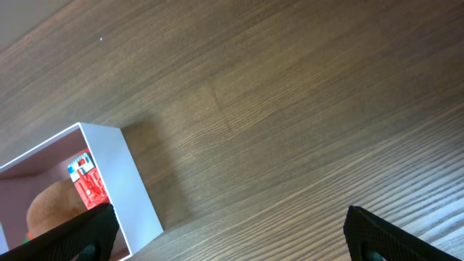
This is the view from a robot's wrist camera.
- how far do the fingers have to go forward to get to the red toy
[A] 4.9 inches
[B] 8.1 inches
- [B]
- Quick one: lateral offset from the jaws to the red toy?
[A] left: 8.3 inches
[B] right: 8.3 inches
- [A]
